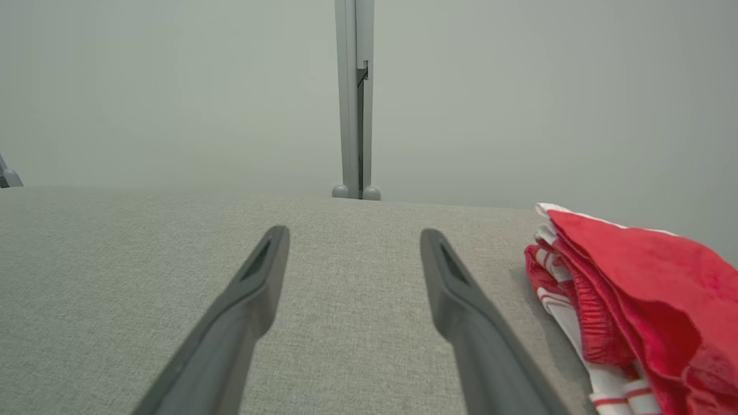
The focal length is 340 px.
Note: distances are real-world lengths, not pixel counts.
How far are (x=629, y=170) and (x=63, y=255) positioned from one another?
0.901m

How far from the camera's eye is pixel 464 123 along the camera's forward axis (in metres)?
0.669

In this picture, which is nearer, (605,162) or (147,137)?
(605,162)

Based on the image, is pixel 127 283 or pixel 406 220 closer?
pixel 127 283

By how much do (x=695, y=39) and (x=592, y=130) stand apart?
0.200 meters

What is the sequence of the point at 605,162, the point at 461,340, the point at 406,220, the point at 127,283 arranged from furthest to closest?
1. the point at 605,162
2. the point at 406,220
3. the point at 127,283
4. the point at 461,340

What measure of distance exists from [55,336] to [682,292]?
17.56 inches

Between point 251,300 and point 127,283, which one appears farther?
point 127,283

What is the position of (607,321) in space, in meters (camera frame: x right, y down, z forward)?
(0.142, 0.069, 0.199)

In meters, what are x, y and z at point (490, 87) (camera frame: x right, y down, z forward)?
(0.224, -0.222, 0.632)

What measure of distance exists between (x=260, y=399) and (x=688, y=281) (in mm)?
300

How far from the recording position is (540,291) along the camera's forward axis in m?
0.265

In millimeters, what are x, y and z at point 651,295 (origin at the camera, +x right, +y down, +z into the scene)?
(162, 51, 190)

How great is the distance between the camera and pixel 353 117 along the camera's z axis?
2.297ft

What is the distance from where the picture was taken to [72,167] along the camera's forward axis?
85.7 cm

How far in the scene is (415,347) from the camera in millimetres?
237

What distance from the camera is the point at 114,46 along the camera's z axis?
0.686 m

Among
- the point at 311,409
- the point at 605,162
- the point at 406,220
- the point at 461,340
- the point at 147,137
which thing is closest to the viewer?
the point at 461,340

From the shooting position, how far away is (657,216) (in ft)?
2.270

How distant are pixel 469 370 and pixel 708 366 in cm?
17.1

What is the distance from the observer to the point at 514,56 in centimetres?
60.2

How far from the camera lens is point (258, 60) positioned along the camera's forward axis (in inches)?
26.17

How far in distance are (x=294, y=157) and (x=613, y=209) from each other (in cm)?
69.0
